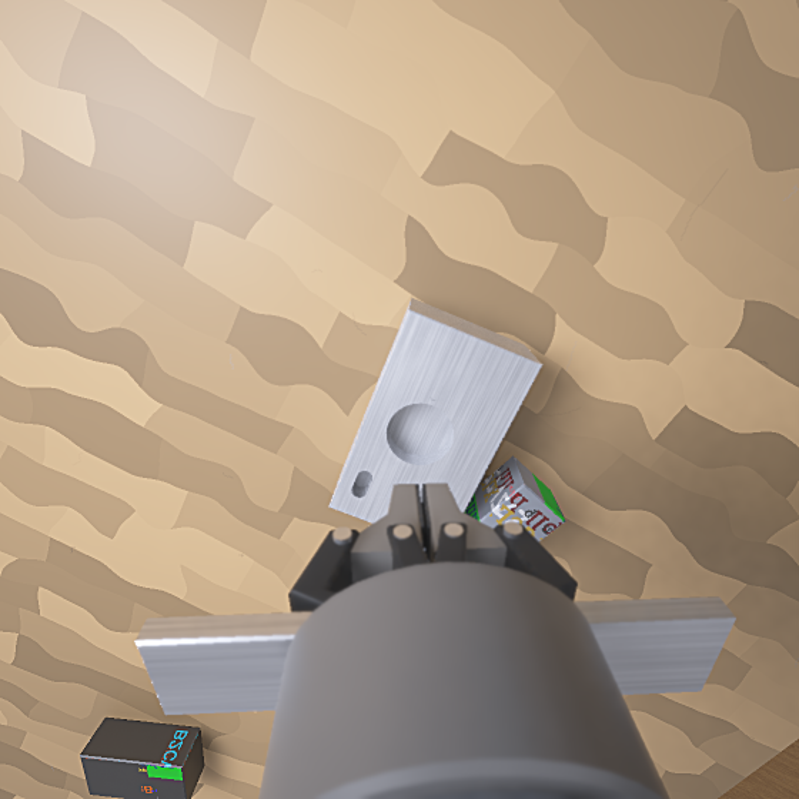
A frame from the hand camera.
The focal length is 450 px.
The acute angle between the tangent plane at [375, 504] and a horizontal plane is 0 deg.
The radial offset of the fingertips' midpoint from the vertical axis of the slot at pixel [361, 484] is 3.9 cm.
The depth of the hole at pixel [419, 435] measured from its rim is 1.0 cm.
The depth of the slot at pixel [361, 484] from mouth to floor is 0.9 cm.
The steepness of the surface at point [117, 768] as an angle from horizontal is 1 deg.
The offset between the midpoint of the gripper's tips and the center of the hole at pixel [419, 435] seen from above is 0.3 cm.
